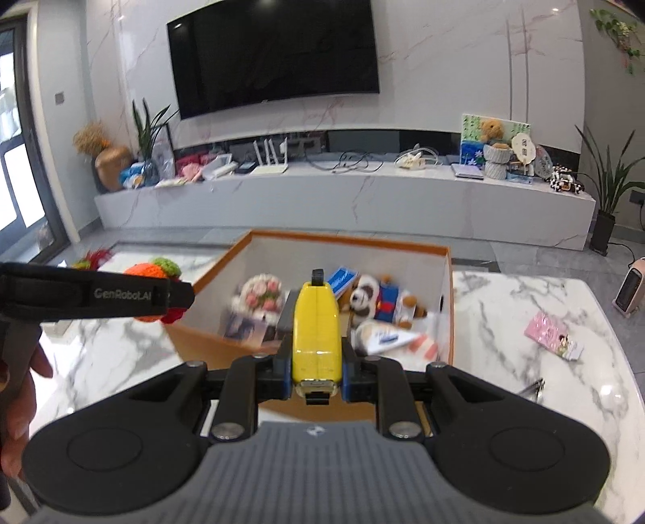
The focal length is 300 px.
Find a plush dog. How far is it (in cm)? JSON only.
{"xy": [375, 299], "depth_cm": 39.4}
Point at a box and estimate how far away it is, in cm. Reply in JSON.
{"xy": [419, 268], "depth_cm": 38.8}
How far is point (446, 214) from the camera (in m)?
1.349
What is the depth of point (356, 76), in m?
1.219
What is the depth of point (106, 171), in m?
1.761
